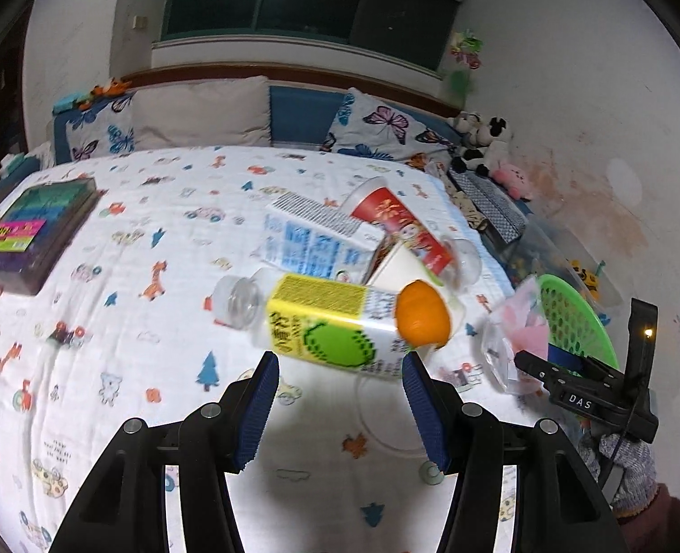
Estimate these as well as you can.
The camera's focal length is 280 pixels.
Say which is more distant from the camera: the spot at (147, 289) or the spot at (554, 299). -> The spot at (554, 299)
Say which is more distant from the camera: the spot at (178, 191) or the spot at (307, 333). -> The spot at (178, 191)
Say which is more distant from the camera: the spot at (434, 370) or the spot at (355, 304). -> The spot at (434, 370)
